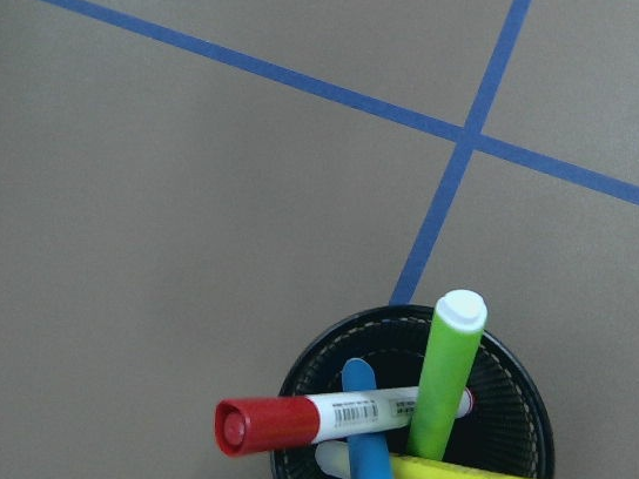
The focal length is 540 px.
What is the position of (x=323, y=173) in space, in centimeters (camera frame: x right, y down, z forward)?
(0.2, -3.7, 30.7)

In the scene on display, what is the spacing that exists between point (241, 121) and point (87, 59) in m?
0.114

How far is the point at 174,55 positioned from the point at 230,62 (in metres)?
0.037

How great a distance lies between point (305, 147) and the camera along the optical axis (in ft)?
1.027

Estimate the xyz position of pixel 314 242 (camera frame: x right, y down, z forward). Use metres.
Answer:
(-0.003, 0.002, 0.296)

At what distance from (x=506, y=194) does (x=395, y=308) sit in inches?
5.40

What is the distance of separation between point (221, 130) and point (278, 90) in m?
0.042

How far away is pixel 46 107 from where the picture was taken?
339 millimetres

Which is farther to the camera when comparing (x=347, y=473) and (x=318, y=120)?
(x=318, y=120)

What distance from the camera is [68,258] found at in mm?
307

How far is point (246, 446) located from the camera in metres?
0.149

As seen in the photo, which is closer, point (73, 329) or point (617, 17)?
point (73, 329)

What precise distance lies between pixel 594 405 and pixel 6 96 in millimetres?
382

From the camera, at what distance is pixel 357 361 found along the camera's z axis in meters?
0.259

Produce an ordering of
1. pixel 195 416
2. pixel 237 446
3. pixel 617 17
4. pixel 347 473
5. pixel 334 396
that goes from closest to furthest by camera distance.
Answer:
pixel 237 446 < pixel 334 396 < pixel 347 473 < pixel 195 416 < pixel 617 17

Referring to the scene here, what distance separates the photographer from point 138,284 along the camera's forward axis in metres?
0.298

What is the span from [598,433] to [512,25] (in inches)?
9.02

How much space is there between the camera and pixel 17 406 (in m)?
0.284

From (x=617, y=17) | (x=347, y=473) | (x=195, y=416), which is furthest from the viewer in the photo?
(x=617, y=17)

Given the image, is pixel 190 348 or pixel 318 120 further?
pixel 318 120

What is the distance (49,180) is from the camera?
323 millimetres

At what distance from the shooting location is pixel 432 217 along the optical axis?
29.3 centimetres

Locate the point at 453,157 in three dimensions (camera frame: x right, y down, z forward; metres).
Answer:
(0.074, -0.045, 0.302)
